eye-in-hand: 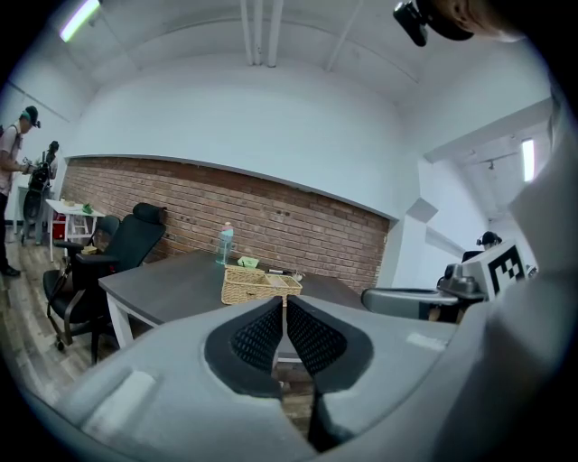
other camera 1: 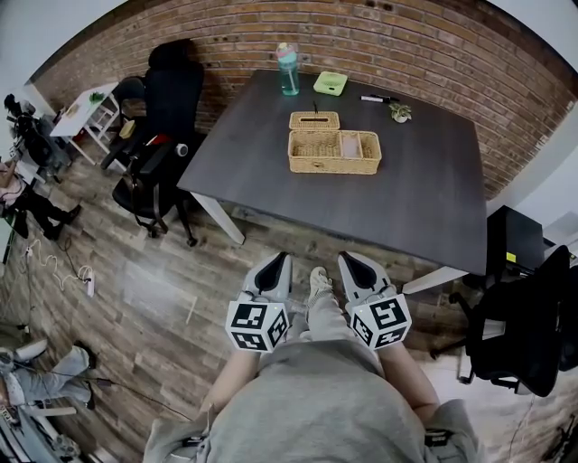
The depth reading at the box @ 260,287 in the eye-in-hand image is 0.467 metres.
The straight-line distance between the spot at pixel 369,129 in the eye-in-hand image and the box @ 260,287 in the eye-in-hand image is 1.687 metres.
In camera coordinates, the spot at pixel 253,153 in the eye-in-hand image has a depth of 0.942 metres.
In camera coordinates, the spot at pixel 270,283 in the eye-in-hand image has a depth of 0.518 metres.
